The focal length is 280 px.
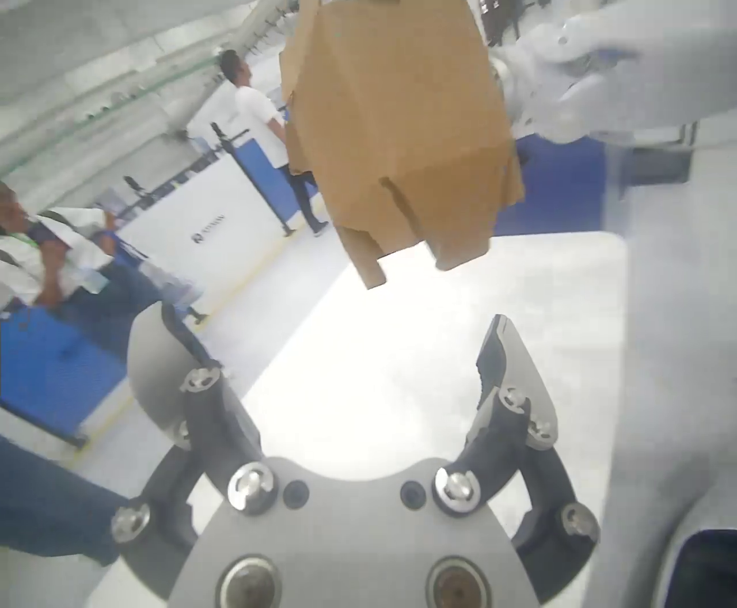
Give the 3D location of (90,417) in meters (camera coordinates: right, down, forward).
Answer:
(-2.612, 1.108, 2.504)

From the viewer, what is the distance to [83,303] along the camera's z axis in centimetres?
127.3

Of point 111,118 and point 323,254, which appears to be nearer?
point 323,254

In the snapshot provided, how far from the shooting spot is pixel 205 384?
0.249 feet

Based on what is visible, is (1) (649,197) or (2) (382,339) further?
(1) (649,197)

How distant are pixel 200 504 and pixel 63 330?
2.923m

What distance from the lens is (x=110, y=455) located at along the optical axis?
2.111m

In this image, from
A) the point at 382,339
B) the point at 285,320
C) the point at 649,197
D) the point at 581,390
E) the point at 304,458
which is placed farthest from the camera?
the point at 285,320

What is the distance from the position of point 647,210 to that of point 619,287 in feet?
4.646

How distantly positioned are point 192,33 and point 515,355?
6.610 meters

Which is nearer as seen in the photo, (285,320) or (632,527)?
(632,527)

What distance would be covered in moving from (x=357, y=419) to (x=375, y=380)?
0.233 feet

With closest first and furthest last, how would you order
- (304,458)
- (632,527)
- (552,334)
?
1. (552,334)
2. (304,458)
3. (632,527)

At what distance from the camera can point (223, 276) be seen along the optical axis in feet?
10.022

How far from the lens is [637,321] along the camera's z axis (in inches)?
37.35

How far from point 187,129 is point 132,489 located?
5093 mm

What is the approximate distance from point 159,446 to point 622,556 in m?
2.460

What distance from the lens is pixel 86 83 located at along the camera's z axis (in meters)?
3.451

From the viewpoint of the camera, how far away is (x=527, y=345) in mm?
384

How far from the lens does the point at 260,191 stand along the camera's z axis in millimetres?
3184

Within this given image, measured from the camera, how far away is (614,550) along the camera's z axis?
60.2 centimetres

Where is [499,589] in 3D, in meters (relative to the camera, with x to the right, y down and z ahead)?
(0.025, 0.050, 0.044)

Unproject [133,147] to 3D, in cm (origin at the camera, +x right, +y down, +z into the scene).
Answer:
(-343.3, -238.6, 396.4)
